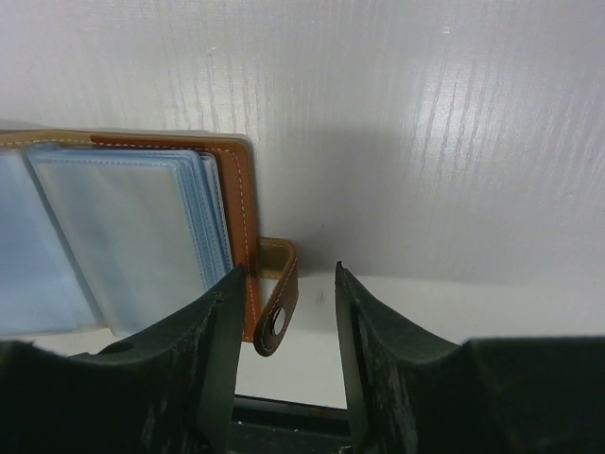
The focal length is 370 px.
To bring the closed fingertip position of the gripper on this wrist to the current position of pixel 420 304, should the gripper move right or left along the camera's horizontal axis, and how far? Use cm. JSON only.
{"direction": "right", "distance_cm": 5.6}

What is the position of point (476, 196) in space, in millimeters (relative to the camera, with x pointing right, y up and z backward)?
(61, 12, -130)

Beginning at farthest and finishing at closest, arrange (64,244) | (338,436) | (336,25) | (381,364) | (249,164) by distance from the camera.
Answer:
1. (338,436)
2. (64,244)
3. (249,164)
4. (336,25)
5. (381,364)

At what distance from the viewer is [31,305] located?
0.560 ft

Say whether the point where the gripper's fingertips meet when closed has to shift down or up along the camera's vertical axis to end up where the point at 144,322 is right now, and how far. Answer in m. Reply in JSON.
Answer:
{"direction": "down", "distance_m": 0.025}

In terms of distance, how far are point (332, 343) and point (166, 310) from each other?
0.263 ft

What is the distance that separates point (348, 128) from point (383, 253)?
5.3 cm

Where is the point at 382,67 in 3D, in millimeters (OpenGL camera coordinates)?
(23, 49, -111)

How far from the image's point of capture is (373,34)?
0.350ft

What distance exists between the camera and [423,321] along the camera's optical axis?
0.547 ft

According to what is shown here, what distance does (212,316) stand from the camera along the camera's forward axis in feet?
0.315

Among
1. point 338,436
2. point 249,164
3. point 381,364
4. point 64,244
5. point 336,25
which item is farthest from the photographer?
point 338,436

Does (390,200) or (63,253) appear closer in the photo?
(390,200)

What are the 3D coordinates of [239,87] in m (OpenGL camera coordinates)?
(-0.021, 0.046, -0.120)

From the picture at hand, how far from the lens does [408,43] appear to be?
0.351ft

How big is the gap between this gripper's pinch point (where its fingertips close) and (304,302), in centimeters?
2.5

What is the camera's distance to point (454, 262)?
0.147 m

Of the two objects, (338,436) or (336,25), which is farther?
(338,436)

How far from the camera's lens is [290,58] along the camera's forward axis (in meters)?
0.113

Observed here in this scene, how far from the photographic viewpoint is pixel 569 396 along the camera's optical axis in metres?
0.031

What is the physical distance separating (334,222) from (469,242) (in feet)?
0.171

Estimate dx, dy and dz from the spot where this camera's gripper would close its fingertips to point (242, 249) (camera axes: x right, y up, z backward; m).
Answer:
(-0.019, 0.012, 0.000)

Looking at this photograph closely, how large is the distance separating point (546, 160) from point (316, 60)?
3.21 inches

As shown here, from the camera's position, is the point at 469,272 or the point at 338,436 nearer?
the point at 469,272

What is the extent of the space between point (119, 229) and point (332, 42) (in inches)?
4.16

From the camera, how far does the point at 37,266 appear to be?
6.32 inches

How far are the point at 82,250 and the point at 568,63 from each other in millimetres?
186
